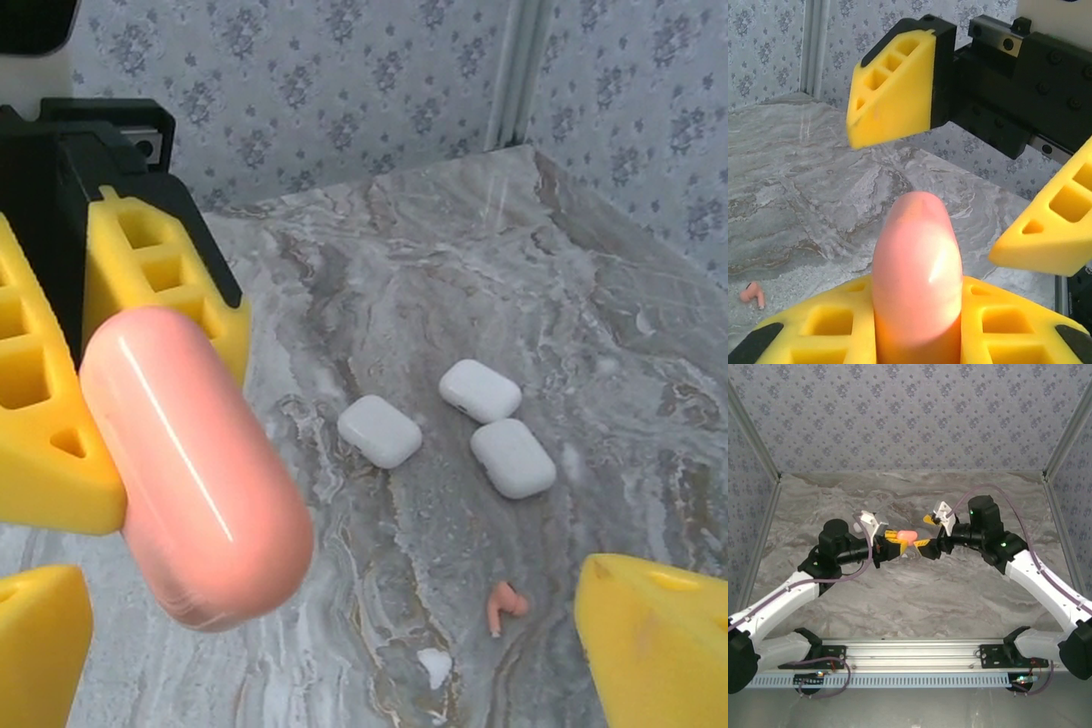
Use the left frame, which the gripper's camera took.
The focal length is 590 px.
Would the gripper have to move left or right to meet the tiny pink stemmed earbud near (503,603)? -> right
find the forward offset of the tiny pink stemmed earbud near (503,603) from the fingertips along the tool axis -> approx. 187 millimeters
